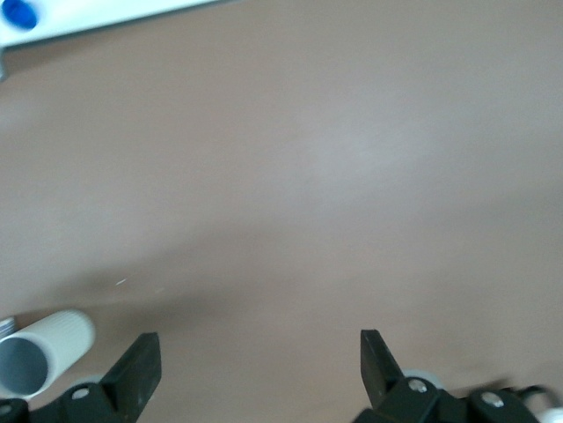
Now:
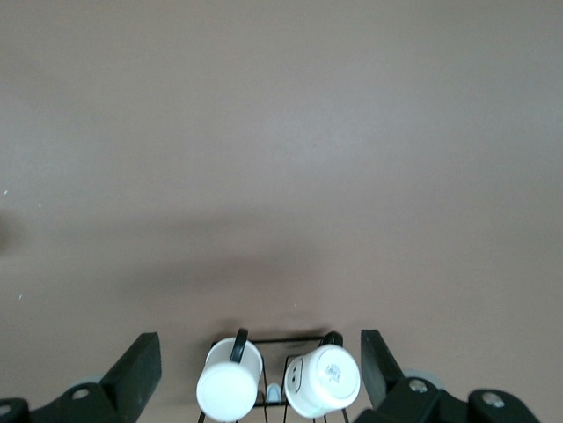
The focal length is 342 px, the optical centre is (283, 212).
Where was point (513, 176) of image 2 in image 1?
out of view
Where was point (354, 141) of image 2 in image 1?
[502, 158]
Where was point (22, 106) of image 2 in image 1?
[127, 185]
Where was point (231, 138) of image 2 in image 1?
[364, 180]
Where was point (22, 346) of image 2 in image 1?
out of view
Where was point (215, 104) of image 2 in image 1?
[341, 145]
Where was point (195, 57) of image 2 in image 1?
[311, 98]
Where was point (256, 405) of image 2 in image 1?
out of view
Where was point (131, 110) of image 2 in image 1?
[247, 169]
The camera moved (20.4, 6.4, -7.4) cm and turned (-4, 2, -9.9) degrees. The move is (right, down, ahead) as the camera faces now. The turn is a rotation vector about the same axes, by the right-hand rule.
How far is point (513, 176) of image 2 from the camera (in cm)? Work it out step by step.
Match in image 1: out of view, so can't triangulate
Depth by eye ≈ 61.0 cm
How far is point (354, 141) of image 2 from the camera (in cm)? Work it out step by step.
Match in image 1: (502, 158)
Lens distortion: small
With the camera's turn undone = (502, 158) rotated by (4, -2, 9.9) degrees = (495, 172)
Shift in x = 495 − 354 = 141 px
Pixels from centre = 495 − 283 = 212 px
Depth = (focal length × move right − pixels from centre × move ahead) / shift = (342 × 20.4 − 212 × (-7.4)) / 141 = (6976.8 − (-1568.8)) / 141 = 8545.6 / 141 = 60.6 cm
